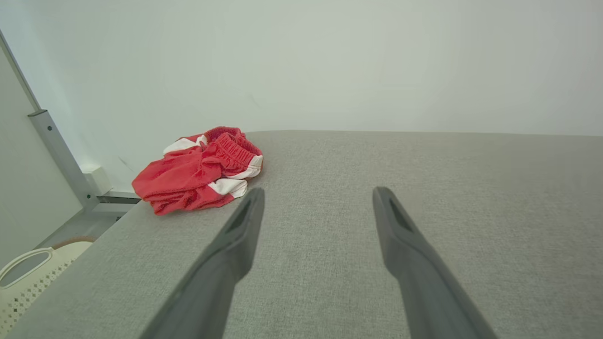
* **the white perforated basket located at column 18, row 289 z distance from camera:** 0.553 meters
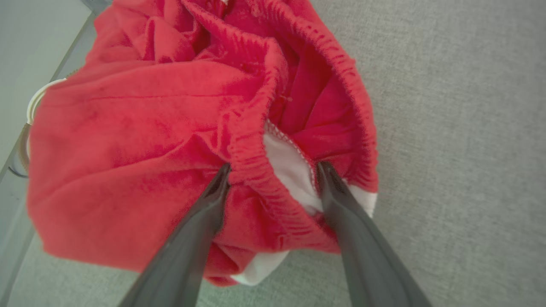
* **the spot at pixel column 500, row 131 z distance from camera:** 0.093 meters
